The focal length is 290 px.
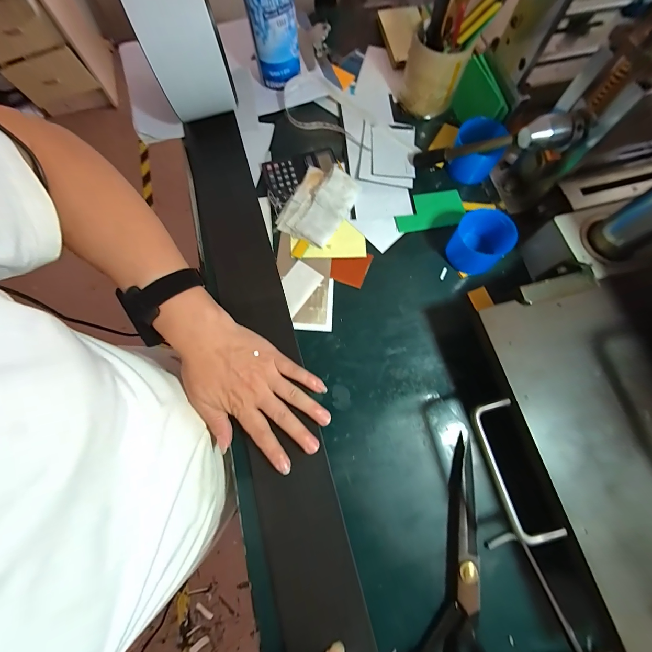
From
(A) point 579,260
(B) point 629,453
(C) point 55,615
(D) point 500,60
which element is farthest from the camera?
(D) point 500,60

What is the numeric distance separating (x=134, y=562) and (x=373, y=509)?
0.211 meters

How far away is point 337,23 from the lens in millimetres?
523

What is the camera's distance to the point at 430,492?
30.6cm

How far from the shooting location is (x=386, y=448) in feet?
1.052

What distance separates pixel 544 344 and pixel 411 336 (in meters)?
0.130

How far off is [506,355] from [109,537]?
351mm

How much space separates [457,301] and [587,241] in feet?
0.466

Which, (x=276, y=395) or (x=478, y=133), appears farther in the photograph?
(x=478, y=133)

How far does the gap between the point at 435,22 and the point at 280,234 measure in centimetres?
31.8

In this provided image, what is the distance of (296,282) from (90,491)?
27.1 cm

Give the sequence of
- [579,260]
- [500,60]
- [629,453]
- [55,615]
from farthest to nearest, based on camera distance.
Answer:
[500,60] → [579,260] → [629,453] → [55,615]

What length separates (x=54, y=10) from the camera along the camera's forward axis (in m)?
1.453

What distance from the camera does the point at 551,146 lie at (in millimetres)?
317

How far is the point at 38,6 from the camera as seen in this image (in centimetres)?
132.4

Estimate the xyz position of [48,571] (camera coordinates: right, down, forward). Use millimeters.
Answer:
(-155, 137, 163)

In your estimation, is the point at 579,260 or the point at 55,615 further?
the point at 579,260

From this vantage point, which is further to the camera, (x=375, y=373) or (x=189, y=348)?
(x=375, y=373)

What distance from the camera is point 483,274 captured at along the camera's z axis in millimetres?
375

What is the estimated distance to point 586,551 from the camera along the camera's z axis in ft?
0.770

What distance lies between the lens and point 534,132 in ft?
1.010

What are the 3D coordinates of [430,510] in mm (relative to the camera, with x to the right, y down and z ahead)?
(108, 191, 302)

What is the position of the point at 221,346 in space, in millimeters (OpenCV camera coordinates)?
(-109, 21, 303)
